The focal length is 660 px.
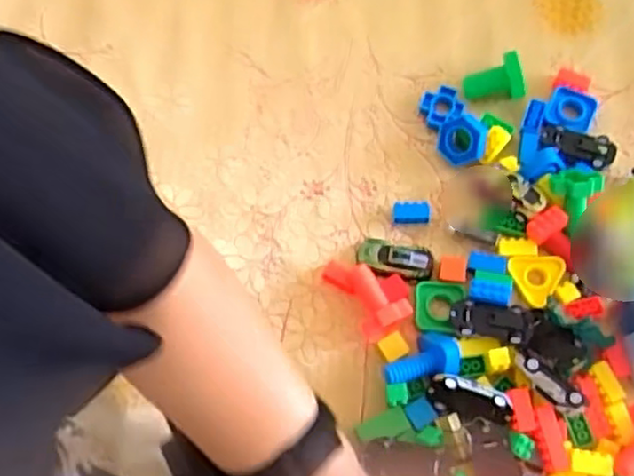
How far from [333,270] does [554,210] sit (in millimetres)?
193

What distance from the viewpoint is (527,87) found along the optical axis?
616 millimetres

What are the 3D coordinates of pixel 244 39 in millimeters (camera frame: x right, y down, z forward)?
(-72, -197, 663)

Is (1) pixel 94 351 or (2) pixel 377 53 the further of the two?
(2) pixel 377 53

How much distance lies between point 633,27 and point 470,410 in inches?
16.52

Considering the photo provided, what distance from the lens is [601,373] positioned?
525 millimetres

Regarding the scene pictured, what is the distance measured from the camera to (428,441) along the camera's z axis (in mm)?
500

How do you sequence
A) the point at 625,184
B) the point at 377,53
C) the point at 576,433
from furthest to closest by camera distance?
the point at 377,53
the point at 625,184
the point at 576,433

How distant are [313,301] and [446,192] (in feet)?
0.521

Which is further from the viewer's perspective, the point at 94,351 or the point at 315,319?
the point at 315,319

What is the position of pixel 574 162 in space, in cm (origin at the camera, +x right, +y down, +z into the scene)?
(22.8, -6.7, 57.8)

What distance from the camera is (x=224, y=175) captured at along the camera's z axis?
24.03 inches

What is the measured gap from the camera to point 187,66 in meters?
0.646

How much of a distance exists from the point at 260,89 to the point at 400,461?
1.198 ft

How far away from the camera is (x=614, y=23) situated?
655 millimetres

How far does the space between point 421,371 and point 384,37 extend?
13.05 inches

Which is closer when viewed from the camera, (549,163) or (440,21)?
(549,163)

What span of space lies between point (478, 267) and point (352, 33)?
0.269m

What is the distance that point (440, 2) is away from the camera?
662 mm

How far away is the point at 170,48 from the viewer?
2.128 ft

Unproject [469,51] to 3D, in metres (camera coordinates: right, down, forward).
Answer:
(0.147, -0.180, 0.635)

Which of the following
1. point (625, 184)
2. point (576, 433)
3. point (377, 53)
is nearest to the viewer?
point (576, 433)

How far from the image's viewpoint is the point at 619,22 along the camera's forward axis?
65.5cm
